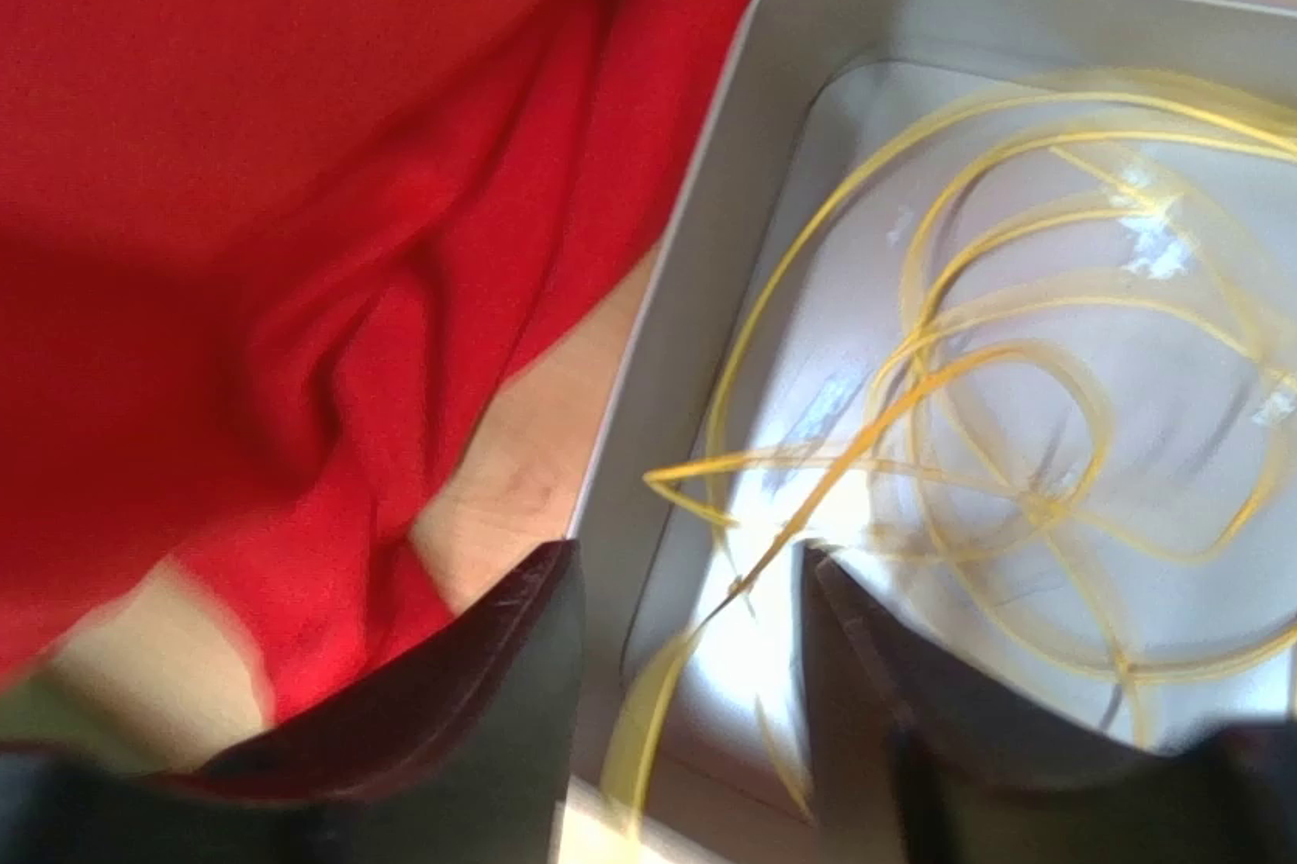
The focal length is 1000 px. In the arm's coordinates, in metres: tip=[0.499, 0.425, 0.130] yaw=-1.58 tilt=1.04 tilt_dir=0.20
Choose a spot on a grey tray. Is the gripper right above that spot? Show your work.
Grey tray: at (917, 13)
Going straight down, the gripper lands at: (830, 563)
Error right in the picture ≈ 0.031 m
Error up in the picture ≈ 0.115 m
Picture right, in the arm's axes = (cos(yaw), sin(yaw)) = (cos(-1.58), sin(-1.58)) = (-0.009, -1.000)
Picture up, in the arm's axes = (-sin(yaw), cos(yaw)) = (1.000, -0.009)
Move = error right × picture right + error up × picture up = 0.031 × (-0.009, -1.000) + 0.115 × (1.000, -0.009) = (0.115, -0.032) m
Goal = tip + move = (0.499, 0.425) + (0.115, -0.032) = (0.614, 0.393) m
Length of the move = √(0.115² + (-0.032)²) = 0.119 m
Lined up (within 0.02 m)? 0.119 ≥ 0.02, so no
